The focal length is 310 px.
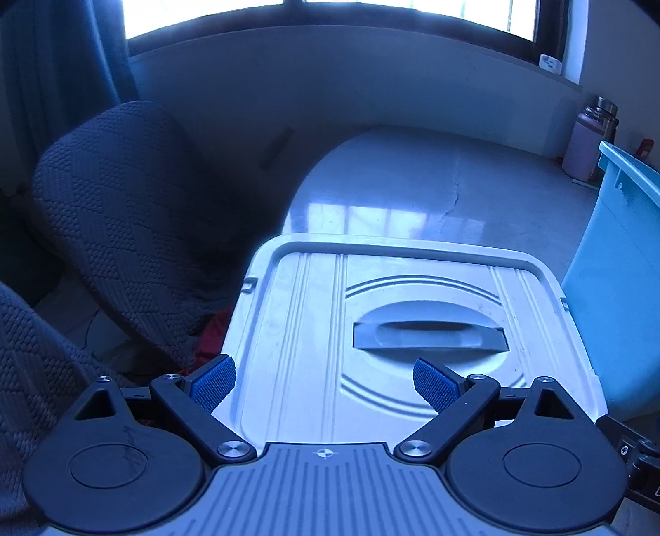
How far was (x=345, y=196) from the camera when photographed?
0.385 meters

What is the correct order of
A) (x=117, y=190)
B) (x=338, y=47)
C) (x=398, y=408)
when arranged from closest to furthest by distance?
(x=398, y=408) < (x=117, y=190) < (x=338, y=47)

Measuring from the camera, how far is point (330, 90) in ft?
1.936

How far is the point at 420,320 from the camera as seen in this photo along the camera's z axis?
23.4 centimetres

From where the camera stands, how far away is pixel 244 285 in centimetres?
24.8

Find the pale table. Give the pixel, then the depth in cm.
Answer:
[412, 185], 41.7 cm

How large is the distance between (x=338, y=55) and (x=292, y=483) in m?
0.719

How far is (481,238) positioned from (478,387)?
0.969 ft

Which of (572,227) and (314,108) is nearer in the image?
(572,227)

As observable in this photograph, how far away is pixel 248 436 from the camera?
16.7cm

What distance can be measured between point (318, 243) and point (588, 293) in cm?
27.0

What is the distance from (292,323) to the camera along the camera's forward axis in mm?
229

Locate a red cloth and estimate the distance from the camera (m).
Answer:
[214, 334], 0.552 m

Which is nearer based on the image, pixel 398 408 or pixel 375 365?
pixel 398 408

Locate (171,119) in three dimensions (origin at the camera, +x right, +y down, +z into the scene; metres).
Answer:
(-0.346, -0.371, 0.549)

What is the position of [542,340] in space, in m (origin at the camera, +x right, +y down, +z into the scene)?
(0.185, 0.046, 0.219)

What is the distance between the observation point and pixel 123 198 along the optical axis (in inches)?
17.89

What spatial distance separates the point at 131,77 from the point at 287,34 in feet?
1.291

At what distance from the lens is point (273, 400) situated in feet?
0.608

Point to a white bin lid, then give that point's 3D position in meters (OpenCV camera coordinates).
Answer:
(412, 321), at (0.065, 0.026, 0.233)

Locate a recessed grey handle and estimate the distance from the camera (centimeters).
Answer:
(429, 336), 22.3 centimeters
